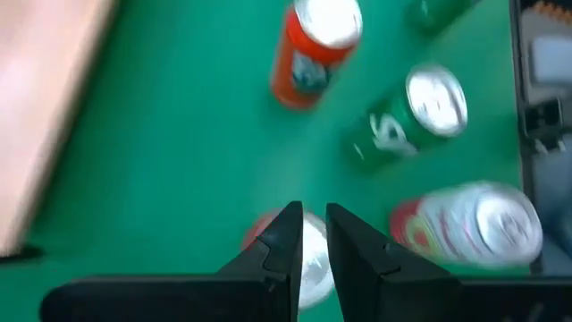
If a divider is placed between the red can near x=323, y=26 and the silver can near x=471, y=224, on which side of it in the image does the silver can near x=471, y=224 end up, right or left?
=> Right
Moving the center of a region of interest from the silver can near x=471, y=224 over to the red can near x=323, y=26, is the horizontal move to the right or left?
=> Left
